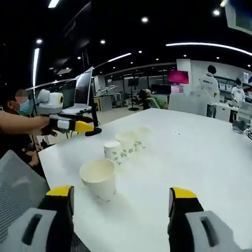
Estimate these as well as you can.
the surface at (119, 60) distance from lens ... 5.00 m
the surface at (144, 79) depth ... 5.06 m
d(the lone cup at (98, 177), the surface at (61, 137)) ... 2.79 m
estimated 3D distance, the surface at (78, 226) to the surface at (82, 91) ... 0.72 m
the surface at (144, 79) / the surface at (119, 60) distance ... 1.67 m
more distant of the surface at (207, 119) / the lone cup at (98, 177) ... the surface at (207, 119)
